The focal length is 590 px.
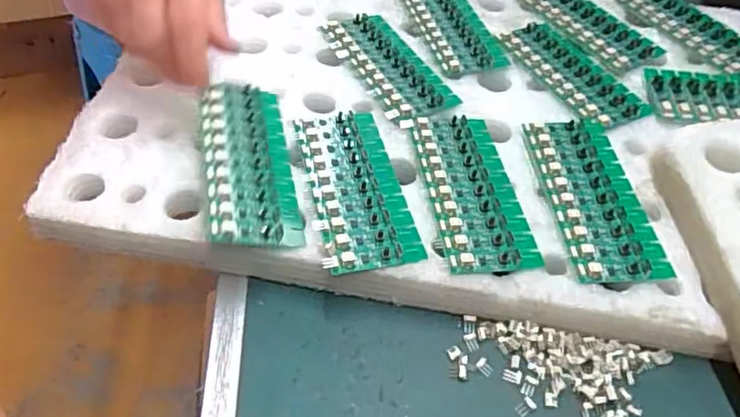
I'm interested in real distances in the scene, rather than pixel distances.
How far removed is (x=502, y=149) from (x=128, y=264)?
3.441ft

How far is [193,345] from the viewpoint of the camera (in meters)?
1.15

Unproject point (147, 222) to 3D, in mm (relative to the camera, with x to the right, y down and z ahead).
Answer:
(-145, 9, 374)

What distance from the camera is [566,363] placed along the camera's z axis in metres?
0.37

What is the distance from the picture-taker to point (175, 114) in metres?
0.43

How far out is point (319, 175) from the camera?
407 mm

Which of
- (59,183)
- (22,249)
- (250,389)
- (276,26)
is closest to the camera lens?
(250,389)

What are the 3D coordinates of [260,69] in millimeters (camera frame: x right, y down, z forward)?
(-92, -116, 481)

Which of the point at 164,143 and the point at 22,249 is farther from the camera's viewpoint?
the point at 22,249

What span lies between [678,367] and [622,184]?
12.4 centimetres

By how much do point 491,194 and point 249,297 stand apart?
0.588ft

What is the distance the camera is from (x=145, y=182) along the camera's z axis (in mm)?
394

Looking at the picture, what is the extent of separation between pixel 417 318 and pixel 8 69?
1.71 metres

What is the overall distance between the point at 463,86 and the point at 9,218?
4.212 feet

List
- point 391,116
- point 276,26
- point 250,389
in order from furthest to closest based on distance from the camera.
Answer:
point 276,26, point 391,116, point 250,389

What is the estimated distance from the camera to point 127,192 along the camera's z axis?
387mm

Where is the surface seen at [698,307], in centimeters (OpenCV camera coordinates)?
(20.1, 6.0, 38.0)

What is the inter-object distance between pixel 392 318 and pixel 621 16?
0.39 meters

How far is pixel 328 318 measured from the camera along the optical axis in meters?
0.38

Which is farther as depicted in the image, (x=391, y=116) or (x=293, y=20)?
(x=293, y=20)

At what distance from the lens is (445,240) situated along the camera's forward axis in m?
0.38

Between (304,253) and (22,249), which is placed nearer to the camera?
(304,253)

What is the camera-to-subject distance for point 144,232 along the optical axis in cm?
36.9
